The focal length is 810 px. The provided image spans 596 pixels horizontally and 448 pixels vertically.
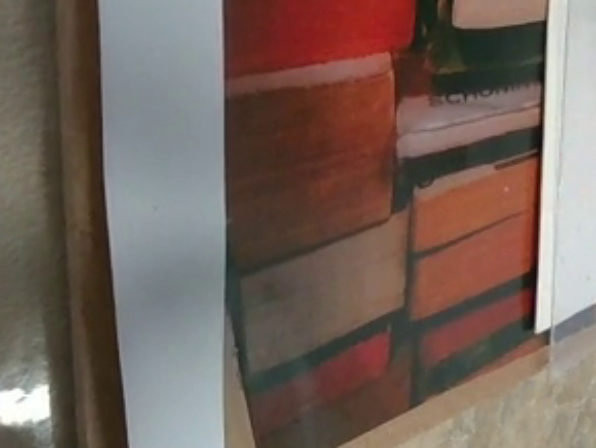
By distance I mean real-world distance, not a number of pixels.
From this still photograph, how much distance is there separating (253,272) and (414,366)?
45 mm

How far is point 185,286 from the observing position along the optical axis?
0.345 ft

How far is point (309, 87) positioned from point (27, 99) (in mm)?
39

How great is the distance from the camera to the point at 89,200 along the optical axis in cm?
9.6

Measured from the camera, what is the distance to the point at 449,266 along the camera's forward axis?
144mm

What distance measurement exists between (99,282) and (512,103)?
0.086 m

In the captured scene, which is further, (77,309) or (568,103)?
(568,103)

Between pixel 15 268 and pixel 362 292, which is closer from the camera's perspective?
pixel 15 268

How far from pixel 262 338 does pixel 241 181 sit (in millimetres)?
23

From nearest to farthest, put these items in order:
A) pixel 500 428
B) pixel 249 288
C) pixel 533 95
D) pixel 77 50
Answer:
pixel 77 50
pixel 249 288
pixel 533 95
pixel 500 428

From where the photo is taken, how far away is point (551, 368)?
186 millimetres

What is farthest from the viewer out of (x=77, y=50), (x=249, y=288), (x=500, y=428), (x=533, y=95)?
(x=500, y=428)

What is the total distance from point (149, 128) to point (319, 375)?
0.050 metres

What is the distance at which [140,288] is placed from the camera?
0.330ft

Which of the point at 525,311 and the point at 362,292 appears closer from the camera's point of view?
the point at 362,292

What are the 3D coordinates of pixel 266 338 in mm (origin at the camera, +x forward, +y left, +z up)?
(117, 4, -16)

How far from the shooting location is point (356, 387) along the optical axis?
5.24 inches

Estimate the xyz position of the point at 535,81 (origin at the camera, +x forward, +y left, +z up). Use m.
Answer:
(0.153, -0.046, 0.028)

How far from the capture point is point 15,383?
9.4 centimetres

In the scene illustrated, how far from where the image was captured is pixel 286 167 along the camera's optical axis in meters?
0.113

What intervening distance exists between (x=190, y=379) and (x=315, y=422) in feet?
0.091

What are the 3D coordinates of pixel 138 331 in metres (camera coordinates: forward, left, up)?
(0.102, 0.019, -0.013)

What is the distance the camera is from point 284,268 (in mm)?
117
